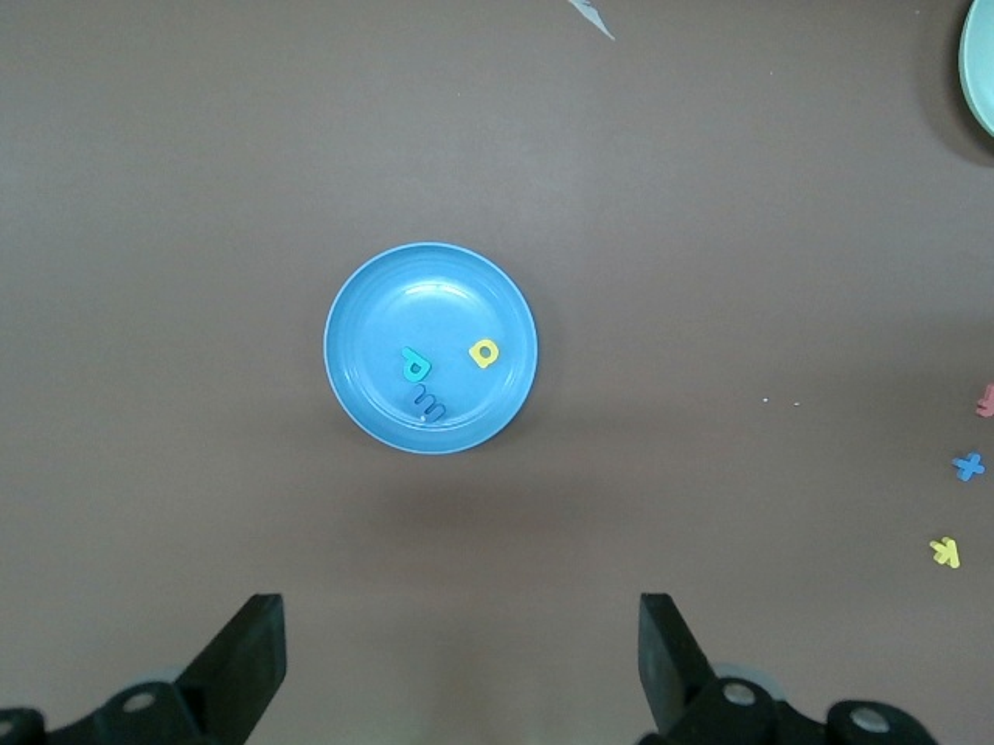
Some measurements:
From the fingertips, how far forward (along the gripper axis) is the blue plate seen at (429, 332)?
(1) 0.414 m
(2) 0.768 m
1

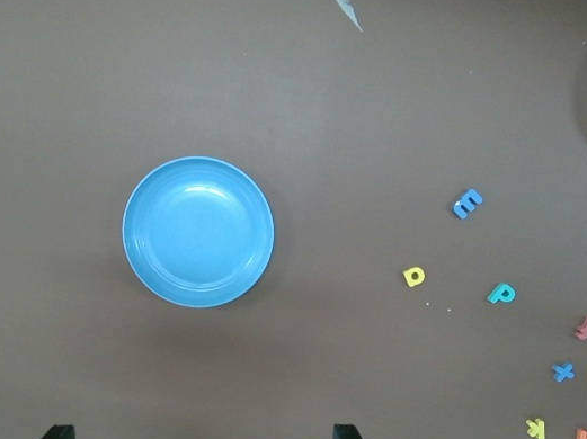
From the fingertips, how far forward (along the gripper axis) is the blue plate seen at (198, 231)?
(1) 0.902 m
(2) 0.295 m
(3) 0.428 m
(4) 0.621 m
3

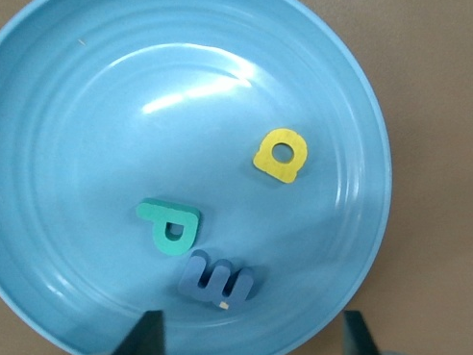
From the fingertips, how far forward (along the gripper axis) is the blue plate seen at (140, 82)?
0.022 m.

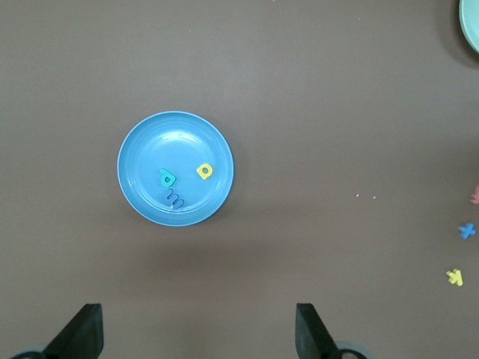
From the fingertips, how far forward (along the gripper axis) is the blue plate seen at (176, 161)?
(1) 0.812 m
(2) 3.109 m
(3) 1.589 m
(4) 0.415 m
4

